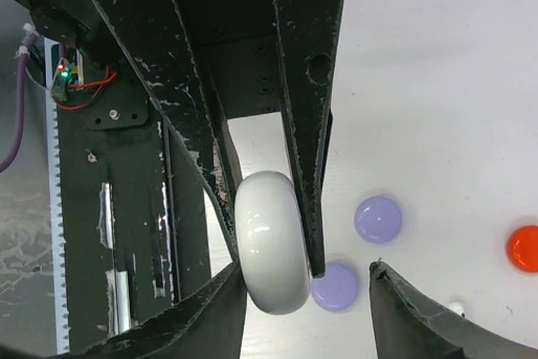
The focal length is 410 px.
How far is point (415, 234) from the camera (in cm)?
43.2
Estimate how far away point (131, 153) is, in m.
0.445
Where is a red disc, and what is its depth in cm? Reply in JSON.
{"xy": [531, 243], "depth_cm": 41.3}
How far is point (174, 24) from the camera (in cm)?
10.9
